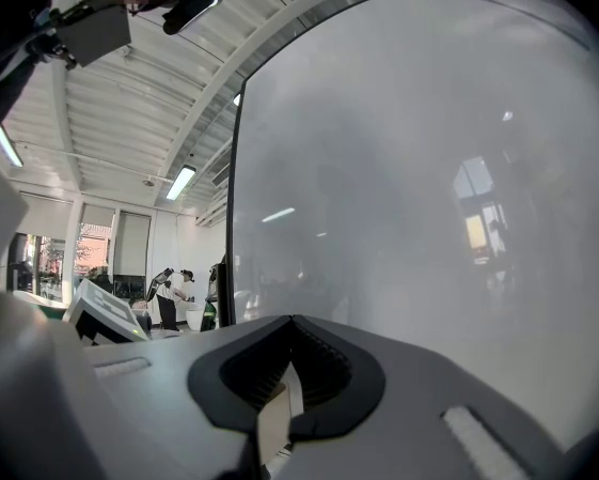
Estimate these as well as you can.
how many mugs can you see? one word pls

Zero

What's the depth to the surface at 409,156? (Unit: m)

0.122

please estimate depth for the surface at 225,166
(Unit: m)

2.184

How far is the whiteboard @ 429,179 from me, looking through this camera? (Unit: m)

0.112

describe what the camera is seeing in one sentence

A wrist or gripper camera view with dark jaws at the bottom, a big glossy whitish panel filling the right side, and a bright room with windows and a white ribbed ceiling on the left.

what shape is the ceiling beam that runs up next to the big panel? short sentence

It's curved like an arch.

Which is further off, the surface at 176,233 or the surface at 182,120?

surface at 176,233

